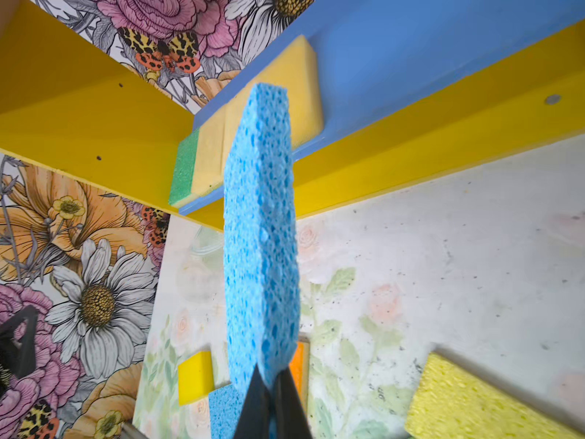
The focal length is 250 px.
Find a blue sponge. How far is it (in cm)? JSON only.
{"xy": [262, 293], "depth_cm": 8.0}
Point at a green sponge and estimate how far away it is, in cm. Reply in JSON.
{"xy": [181, 195], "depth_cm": 38.2}
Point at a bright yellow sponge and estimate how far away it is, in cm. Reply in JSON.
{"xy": [457, 407], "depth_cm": 22.0}
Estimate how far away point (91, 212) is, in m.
0.683
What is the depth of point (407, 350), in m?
0.269
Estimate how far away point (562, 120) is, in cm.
22.6
